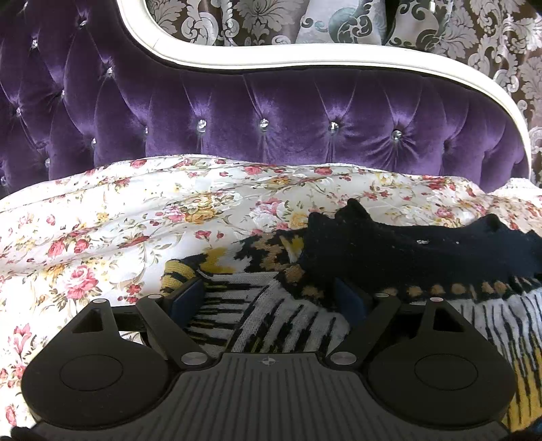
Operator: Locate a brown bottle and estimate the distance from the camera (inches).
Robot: No brown bottle in view, so I can't say.
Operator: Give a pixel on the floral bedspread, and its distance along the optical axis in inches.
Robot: (101,221), 8 in
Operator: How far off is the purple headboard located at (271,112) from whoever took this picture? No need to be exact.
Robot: Approximately 12 in.
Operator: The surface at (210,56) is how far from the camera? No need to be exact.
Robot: It's about 12 in away.
